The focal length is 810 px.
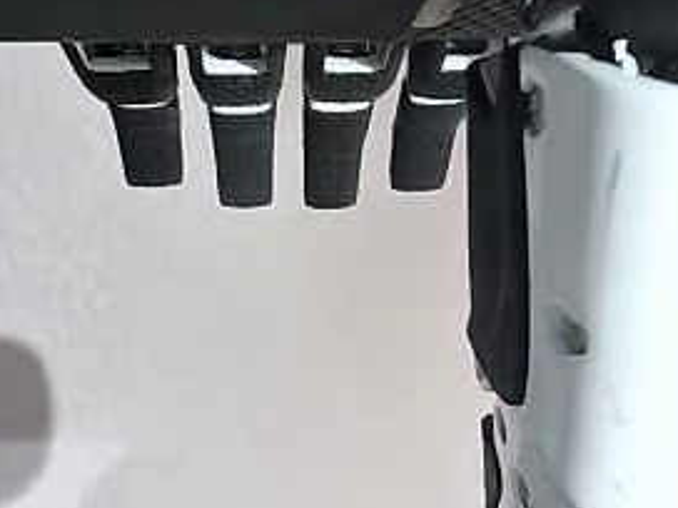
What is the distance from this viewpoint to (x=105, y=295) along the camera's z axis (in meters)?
0.706

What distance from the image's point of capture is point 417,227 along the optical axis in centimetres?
99.1

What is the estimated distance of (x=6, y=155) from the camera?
62.7cm

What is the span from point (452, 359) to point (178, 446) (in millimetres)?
427

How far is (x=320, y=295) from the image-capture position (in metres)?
0.886

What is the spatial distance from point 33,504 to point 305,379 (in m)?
0.319

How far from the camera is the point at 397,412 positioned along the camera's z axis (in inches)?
39.22

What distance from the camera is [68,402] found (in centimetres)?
68.9

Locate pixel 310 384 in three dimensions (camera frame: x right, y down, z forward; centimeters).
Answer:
(-3.4, 14.7, 89.1)

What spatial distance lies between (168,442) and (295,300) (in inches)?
7.97

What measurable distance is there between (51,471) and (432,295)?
0.521 metres

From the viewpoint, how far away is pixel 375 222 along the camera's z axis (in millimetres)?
936

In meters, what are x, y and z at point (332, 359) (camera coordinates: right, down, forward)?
(-0.009, 0.121, 0.909)

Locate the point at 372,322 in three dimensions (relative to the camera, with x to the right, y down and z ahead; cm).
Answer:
(3.8, 8.2, 94.8)

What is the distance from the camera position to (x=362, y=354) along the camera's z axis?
37.15 inches

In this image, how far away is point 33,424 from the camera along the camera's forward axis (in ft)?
2.187
